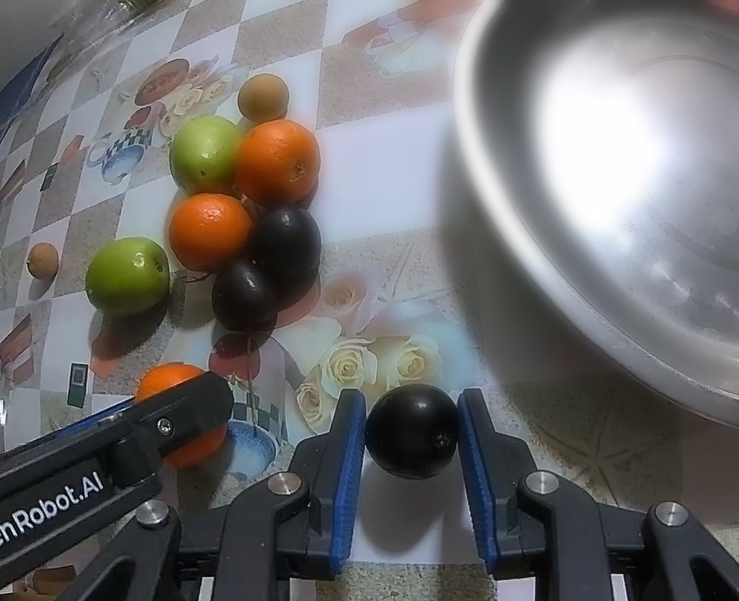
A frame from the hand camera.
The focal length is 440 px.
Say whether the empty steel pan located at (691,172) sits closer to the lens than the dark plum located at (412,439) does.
No.

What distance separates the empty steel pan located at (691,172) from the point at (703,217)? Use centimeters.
Approx. 2.1cm.

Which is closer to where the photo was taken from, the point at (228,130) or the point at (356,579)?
The point at (356,579).

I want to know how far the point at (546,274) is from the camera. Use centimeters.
Approx. 11.3cm.

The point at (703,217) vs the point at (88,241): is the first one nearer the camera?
Yes.

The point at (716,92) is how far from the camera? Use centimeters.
Approx. 13.7cm.

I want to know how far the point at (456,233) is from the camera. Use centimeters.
Approx. 16.1cm.

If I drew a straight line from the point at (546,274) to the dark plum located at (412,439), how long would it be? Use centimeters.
Approx. 5.8cm.

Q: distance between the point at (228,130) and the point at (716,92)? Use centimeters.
Approx. 22.9cm.

